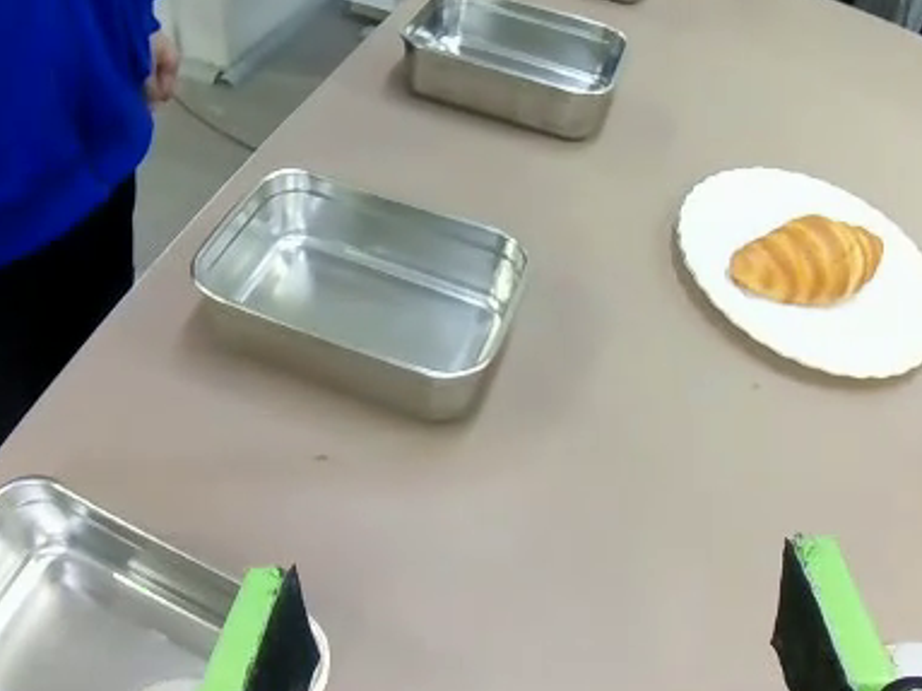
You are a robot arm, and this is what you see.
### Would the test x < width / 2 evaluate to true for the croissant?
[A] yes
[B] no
[B]

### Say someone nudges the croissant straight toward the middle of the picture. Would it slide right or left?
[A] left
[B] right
[A]

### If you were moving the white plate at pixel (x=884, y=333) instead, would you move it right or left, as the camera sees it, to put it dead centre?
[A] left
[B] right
[A]

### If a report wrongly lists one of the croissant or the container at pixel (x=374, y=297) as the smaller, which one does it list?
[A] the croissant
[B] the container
[B]

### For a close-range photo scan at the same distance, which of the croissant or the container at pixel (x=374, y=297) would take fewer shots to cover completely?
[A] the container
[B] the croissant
[B]

